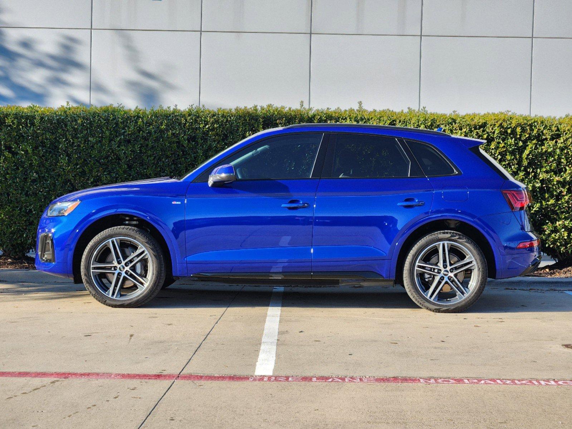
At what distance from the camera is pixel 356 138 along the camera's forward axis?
21.2ft

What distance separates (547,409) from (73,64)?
1122 centimetres

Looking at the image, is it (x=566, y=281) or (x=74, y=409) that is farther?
(x=566, y=281)

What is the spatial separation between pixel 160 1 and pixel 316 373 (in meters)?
9.90

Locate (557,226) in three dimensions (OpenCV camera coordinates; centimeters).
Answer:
(371, 16, 863)

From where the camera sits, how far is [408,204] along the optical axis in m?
6.14

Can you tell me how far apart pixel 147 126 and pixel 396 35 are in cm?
584

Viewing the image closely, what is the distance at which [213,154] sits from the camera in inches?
344

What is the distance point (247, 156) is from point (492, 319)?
289 cm

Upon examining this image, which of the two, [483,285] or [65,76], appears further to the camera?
[65,76]

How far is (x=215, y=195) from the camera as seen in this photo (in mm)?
6203

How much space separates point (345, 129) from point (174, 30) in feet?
22.8

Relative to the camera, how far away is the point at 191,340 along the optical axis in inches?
203

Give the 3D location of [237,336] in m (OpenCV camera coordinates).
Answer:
(-0.40, 1.02, 5.30)

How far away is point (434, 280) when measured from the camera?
6.33 m

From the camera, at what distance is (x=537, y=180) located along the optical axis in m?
8.61

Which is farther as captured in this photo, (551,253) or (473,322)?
(551,253)

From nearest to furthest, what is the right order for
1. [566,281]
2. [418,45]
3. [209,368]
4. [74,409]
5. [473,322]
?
[74,409], [209,368], [473,322], [566,281], [418,45]

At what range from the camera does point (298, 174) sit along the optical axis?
6219mm

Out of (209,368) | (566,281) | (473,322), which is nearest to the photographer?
(209,368)

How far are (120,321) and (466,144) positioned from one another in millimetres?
3803

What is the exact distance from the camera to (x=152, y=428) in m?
3.32

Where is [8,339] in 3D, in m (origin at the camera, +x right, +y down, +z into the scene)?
(-2.24, 1.01, 5.11)
